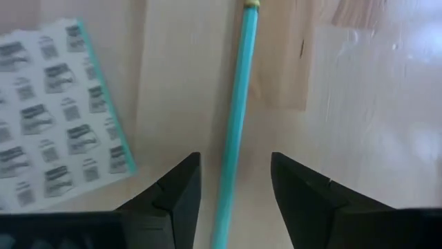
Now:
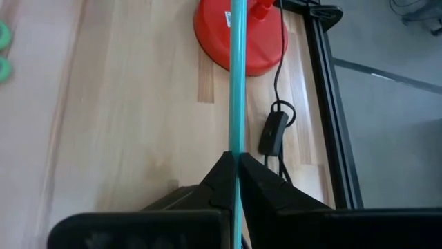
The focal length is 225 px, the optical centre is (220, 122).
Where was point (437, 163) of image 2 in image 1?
out of view
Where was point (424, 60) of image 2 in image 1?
out of view
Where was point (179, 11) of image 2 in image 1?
out of view
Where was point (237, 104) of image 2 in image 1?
moved
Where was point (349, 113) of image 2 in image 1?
out of view
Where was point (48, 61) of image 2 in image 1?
out of view
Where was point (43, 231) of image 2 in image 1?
out of view
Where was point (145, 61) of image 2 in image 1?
out of view
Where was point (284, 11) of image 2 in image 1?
out of view
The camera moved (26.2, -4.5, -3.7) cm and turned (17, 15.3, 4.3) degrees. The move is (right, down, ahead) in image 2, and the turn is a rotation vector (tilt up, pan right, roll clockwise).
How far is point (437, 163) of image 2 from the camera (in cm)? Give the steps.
Same point in image 1: out of view, so can't triangulate
Estimated depth ≈ 192.6 cm
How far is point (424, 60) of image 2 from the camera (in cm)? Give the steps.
Same point in image 1: out of view, so can't triangulate
Estimated depth ≈ 241.4 cm
